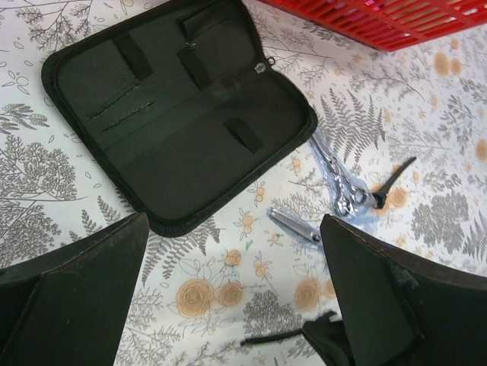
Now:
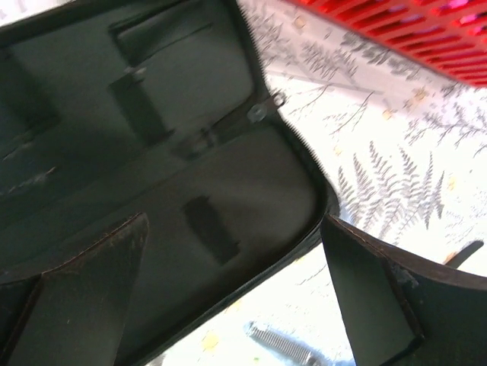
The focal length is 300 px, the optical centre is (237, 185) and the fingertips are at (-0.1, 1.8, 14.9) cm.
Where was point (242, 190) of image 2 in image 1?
[258, 112]
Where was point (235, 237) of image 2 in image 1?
[259, 138]
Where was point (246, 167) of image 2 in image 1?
[259, 100]
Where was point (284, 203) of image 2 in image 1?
[284, 118]
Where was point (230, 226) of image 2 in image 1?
[255, 132]
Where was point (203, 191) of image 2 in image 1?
[236, 114]
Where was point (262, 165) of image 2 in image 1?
[267, 98]
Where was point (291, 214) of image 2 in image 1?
[289, 124]
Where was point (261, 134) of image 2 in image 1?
[264, 81]
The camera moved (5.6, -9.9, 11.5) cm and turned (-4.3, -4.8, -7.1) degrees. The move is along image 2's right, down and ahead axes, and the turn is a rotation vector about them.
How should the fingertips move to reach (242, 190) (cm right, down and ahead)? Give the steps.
Same point in image 1: (258, 112)
Lens distortion: small
Without the rotation = (258, 112) rotated by (4.3, 4.8, 7.1) degrees = (295, 92)
Parallax in y = 92 - 190 = -98 px
Pixels from centre = 92 - 185 = -93 px
Depth = (focal length × move down - pixels from centre × move ahead) / parallax = (300 × (-9.9) - (-93) × 11.5) / (-98) = (-2970 - (-1069.5)) / (-98) = -1900.5 / (-98) = 19.4 cm
Right of the camera = (x - centre x) × depth / focal length = (242 - 237) × 19.4 / 300 = 0.3 cm
Down from the camera = (y - centre y) × depth / focal length = (190 - 185) × 19.4 / 300 = 0.3 cm
From the fingertips = (right, down, depth) - fingertips = (0.3, 0.3, 19.4) - (-0.1, 1.8, 14.9) = (0.4, -1.5, 4.5) cm
Would closing now pinch that exact spot? no
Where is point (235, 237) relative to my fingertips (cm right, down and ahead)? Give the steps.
Same point in image 1: (259, 138)
Lens distortion: small
Without the rotation = (259, 138) rotated by (4.3, 4.8, 7.1) degrees = (292, 119)
Parallax in y = 119 - 237 = -118 px
Pixels from centre = 119 - 185 = -66 px
Depth = (focal length × move down - pixels from centre × move ahead) / parallax = (300 × (-9.9) - (-66) × 11.5) / (-118) = (-2970 - (-759)) / (-118) = -2211 / (-118) = 18.7 cm
Right of the camera = (x - centre x) × depth / focal length = (235 - 237) × 18.7 / 300 = -0.1 cm
Down from the camera = (y - centre y) × depth / focal length = (237 - 185) × 18.7 / 300 = 3.2 cm
From the fingertips = (right, down, depth) - fingertips = (-0.1, 3.2, 18.7) - (-0.1, 1.8, 14.9) = (0.0, 1.4, 3.8) cm
Would closing now pinch that exact spot? no
